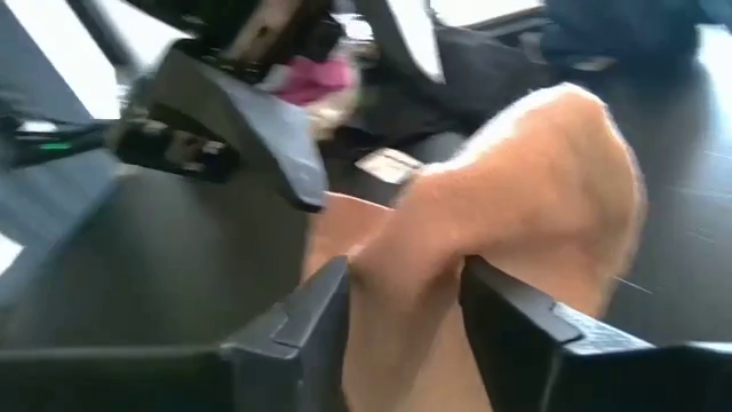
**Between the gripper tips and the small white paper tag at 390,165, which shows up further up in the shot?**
In the shot, the small white paper tag at 390,165 appears further up.

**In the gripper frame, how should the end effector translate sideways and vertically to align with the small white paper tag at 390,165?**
Move the gripper 0.006 m right and 0.029 m down.

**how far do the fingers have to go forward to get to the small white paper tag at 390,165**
0.238 m ahead.

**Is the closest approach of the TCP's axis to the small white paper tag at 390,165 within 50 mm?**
yes

